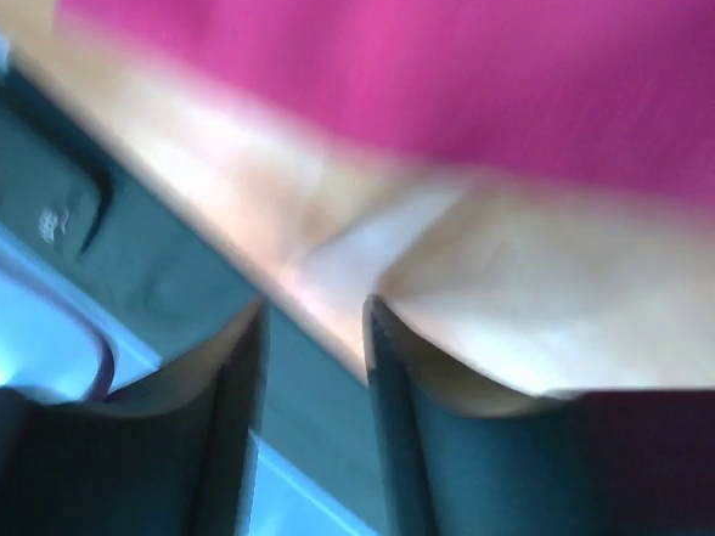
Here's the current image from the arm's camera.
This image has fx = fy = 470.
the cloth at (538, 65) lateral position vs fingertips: right by 44 millimetres
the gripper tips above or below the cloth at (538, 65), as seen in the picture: below
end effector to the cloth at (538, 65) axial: 5 millimetres
